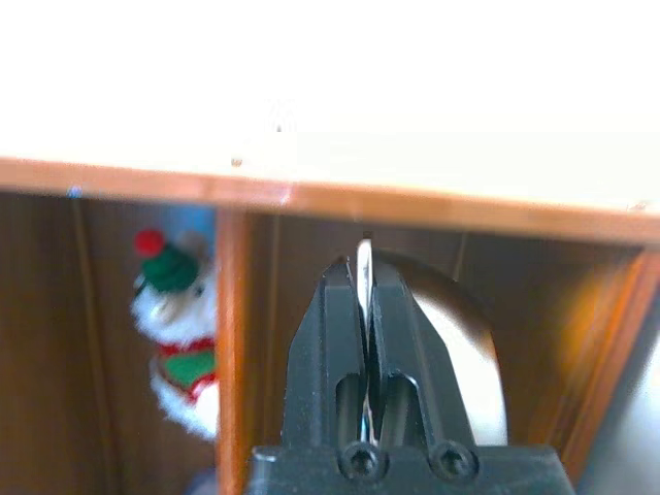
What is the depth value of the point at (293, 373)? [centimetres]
It's about 7.0 cm away.

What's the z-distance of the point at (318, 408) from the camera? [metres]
0.064 m.

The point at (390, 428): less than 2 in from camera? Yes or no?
no

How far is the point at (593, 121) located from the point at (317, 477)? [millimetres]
It comes to 183 mm.

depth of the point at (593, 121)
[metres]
It's 0.170 m away.

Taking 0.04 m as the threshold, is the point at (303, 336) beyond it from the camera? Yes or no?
yes

